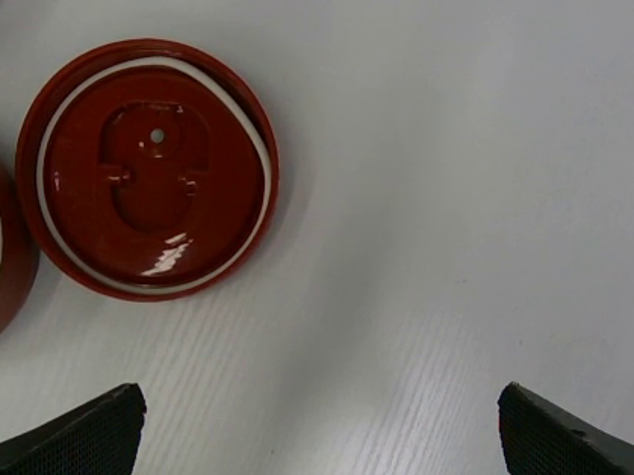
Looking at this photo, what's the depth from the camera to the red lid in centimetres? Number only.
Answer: 27.0
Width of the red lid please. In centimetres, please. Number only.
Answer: 11.6
